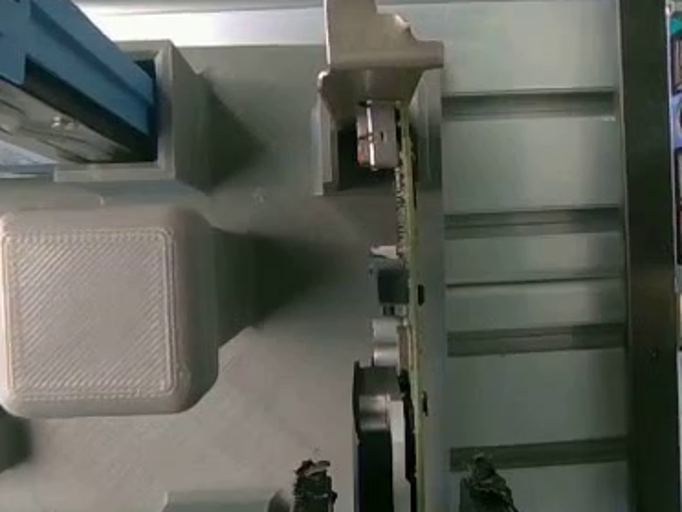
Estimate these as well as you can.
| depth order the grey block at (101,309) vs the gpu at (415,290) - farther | the gpu |
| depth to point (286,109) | 24 cm |
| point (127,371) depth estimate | 10 cm |
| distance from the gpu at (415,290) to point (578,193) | 11 cm |
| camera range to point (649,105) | 22 cm |
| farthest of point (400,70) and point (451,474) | point (451,474) |
